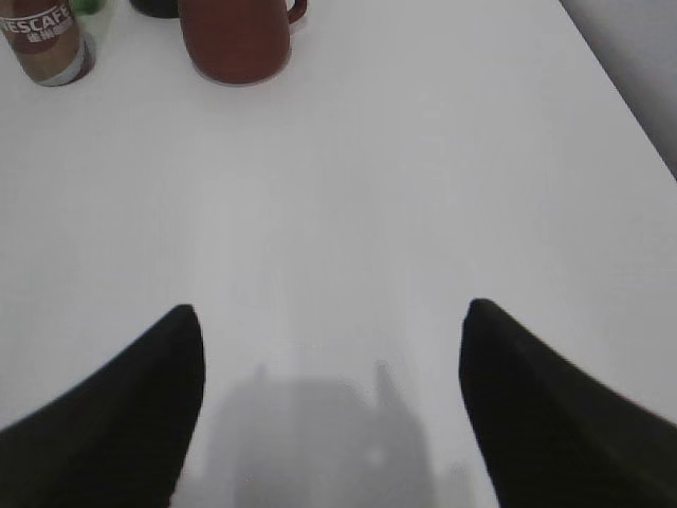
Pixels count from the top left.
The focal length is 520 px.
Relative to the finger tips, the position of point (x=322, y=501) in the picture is lower.
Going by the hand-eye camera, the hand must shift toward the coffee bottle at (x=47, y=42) up.
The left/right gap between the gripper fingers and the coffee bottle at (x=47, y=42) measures 178 millimeters left.
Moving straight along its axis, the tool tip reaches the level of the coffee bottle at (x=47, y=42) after 259 millimeters.
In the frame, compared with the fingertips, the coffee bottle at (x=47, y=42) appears higher.
